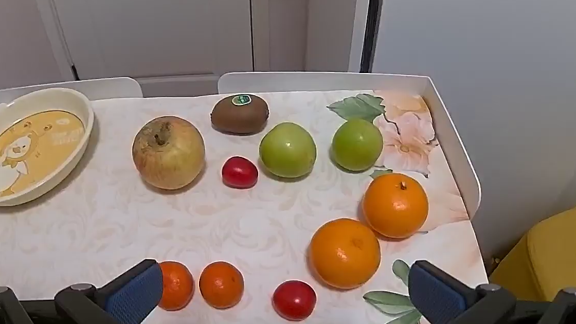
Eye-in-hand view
> If you're looking at the large apple near (167, 150) in the image and want to look at the cherry tomato near (293, 298) next, which way do you shift your gaze, right or left?
right
> If the large apple near (167, 150) were pushed sideways until it fit snugly against the cherry tomato near (293, 298), which way would it travel in the photo, left or right?
right
